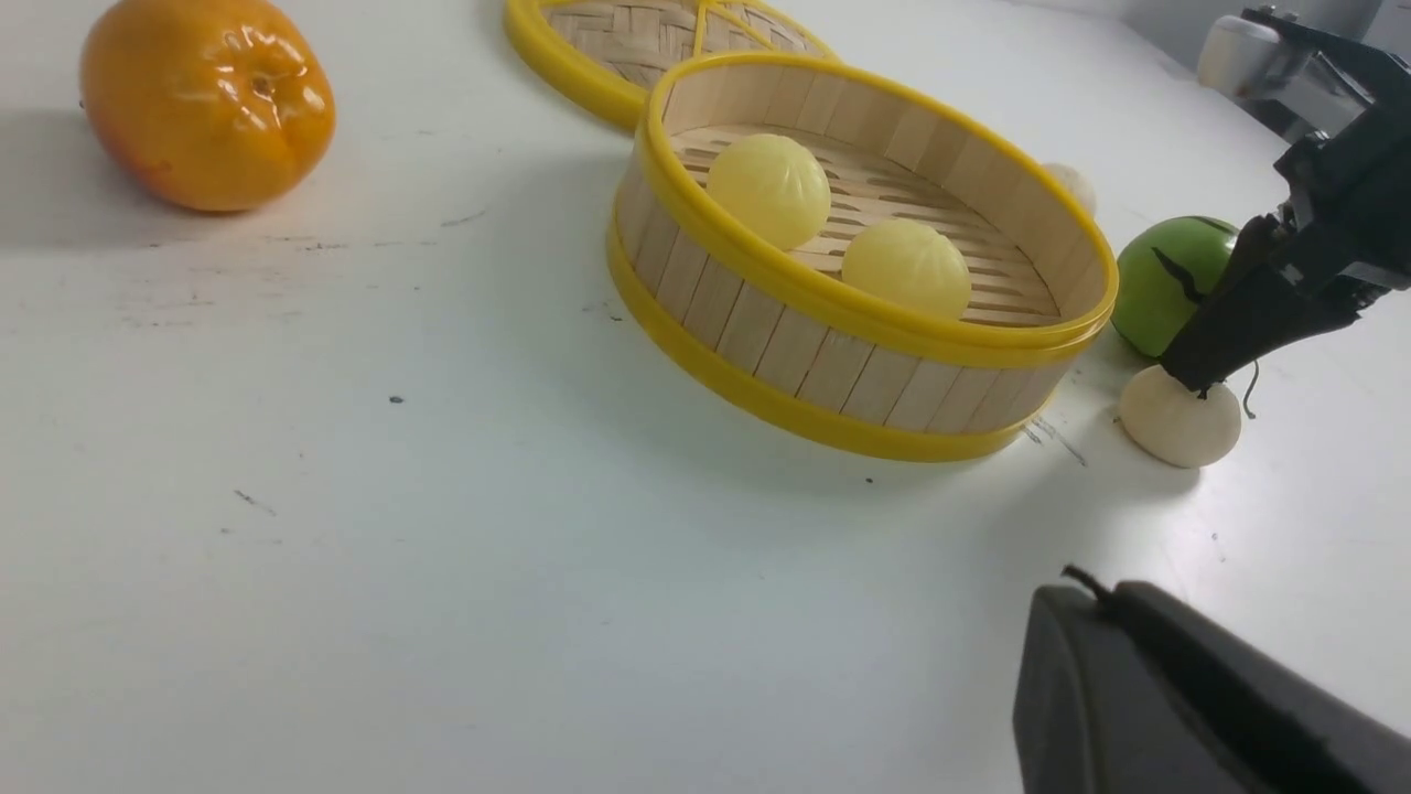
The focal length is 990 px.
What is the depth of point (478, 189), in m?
0.445
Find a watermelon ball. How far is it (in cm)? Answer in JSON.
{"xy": [1173, 263], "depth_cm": 48.5}
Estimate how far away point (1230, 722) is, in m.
0.089
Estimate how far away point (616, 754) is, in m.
0.264
